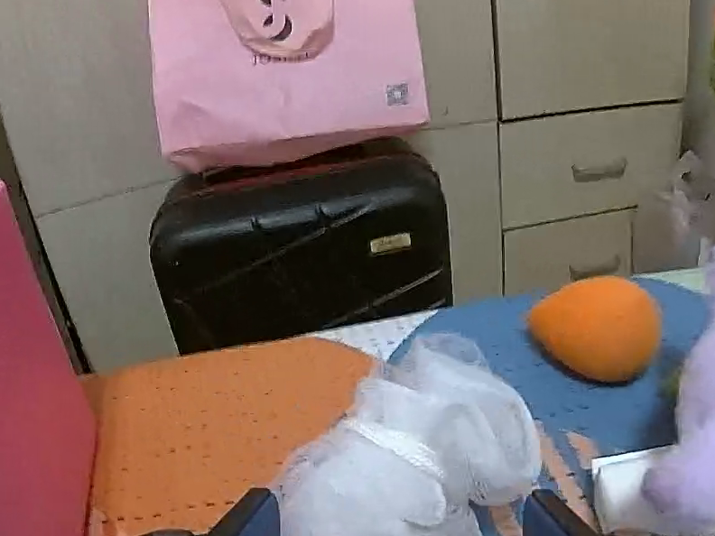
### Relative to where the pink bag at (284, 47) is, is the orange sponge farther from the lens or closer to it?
closer

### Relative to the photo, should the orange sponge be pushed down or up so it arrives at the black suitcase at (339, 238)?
up

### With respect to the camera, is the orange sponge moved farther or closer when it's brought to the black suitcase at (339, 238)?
farther

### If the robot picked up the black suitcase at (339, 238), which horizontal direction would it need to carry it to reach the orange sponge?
right

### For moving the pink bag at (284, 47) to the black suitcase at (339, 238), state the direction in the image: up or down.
down

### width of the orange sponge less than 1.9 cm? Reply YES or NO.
NO

